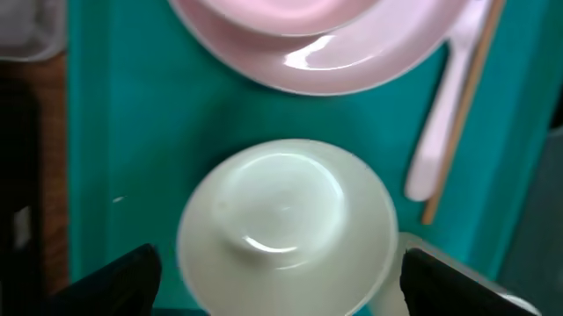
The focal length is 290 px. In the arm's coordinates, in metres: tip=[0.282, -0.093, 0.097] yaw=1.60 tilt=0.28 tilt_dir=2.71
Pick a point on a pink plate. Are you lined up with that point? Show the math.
Pink plate: at (343, 61)
Where the gripper would land: (262, 182)
Error right in the picture ≈ 0.050 m
Error up in the picture ≈ 0.077 m
Picture right, in the arm's axes = (cos(yaw), sin(yaw)) = (cos(1.60), sin(1.60)) = (-0.029, 1.000)
Picture up, in the arm's axes = (-sin(yaw), cos(yaw)) = (-1.000, -0.029)
Move = error right · picture right + error up · picture up = 0.050 · (-0.029, 1.000) + 0.077 · (-1.000, -0.029) = (-0.078, 0.048) m
Target = tip + move = (0.282, -0.093) + (-0.078, 0.048) = (0.204, -0.045) m
Distance to move = √((-0.078)² + 0.048²) = 0.092 m
Lined up (within 0.02 m)? 0.092 ≥ 0.02, so no
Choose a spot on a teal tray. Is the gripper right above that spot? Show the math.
Teal tray: at (167, 112)
Where the gripper would land: (262, 182)
Error right in the picture ≈ -0.058 m
Error up in the picture ≈ 0.044 m
Picture right, in the arm's axes = (cos(yaw), sin(yaw)) = (cos(1.60), sin(1.60)) = (-0.029, 1.000)
Picture up, in the arm's axes = (-sin(yaw), cos(yaw)) = (-1.000, -0.029)
Move = error right · picture right + error up · picture up = -0.058 · (-0.029, 1.000) + 0.044 · (-1.000, -0.029) = (-0.042, -0.059) m
Target = tip + move = (0.282, -0.093) + (-0.042, -0.059) = (0.240, -0.152) m
Distance to move = √((-0.042)² + (-0.059)²) = 0.072 m
Lined up (within 0.02 m)? 0.072 ≥ 0.02, so no
